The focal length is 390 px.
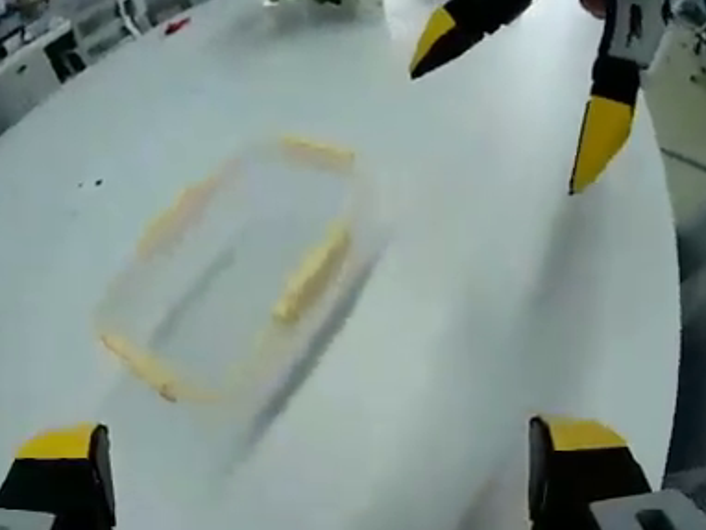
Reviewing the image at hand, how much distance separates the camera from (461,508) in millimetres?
176

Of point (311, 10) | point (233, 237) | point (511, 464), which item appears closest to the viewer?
point (511, 464)

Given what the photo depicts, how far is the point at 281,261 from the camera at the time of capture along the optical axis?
291mm

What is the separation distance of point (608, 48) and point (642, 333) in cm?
19.1

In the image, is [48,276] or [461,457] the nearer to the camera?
[461,457]

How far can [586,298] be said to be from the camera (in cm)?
24.5

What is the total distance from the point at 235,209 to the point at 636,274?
0.34 metres

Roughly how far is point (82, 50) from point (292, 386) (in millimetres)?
2966

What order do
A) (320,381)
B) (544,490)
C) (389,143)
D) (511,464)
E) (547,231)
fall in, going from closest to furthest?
(544,490) → (511,464) → (320,381) → (547,231) → (389,143)

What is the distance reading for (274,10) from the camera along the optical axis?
75.2cm

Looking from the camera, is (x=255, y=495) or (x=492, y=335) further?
(x=492, y=335)

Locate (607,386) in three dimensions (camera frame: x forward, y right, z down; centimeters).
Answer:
(20.4, 16.4, 7.9)

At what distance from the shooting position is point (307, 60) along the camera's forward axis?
52.5 cm

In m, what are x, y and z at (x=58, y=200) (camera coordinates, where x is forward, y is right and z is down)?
(0.386, -0.368, -0.078)

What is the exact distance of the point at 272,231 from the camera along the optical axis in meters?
0.31

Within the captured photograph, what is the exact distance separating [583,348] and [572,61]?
1.570ft

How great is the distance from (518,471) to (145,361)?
20.6 centimetres

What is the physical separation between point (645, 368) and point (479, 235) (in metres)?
0.16

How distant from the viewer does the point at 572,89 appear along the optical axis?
0.42 metres

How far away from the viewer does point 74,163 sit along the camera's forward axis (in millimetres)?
436

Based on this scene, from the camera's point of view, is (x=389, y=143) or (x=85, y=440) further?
(x=389, y=143)

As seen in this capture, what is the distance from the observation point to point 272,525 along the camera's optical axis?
0.18 metres

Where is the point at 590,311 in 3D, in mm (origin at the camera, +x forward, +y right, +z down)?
(238, 167, 34)
